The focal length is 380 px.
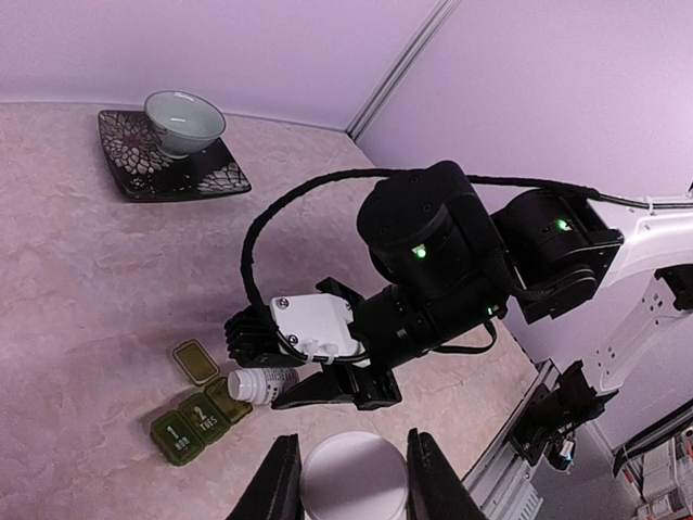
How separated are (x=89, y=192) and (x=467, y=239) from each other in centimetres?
41.2

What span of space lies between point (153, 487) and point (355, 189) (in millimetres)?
618

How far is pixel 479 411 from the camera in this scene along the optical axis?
0.497 meters

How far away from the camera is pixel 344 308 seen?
27.2 cm

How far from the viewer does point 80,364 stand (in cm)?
26.1

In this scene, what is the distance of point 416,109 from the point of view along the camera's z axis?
87.2cm

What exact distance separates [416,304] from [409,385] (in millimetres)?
246

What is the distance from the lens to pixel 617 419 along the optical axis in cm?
62.6

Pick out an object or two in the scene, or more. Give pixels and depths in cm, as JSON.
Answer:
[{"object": "round white cap", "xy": [350, 489], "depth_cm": 8.1}]

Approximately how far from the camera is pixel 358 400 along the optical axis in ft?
0.852

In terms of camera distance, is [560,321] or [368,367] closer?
[368,367]

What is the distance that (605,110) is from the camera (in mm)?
588

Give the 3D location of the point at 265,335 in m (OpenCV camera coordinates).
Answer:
(-0.048, 0.044, 0.219)

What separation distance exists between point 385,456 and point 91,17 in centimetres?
62.7

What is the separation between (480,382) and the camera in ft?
1.784

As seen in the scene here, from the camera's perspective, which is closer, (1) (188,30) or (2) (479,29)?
(1) (188,30)

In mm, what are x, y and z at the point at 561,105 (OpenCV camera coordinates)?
(433, -311, 648)
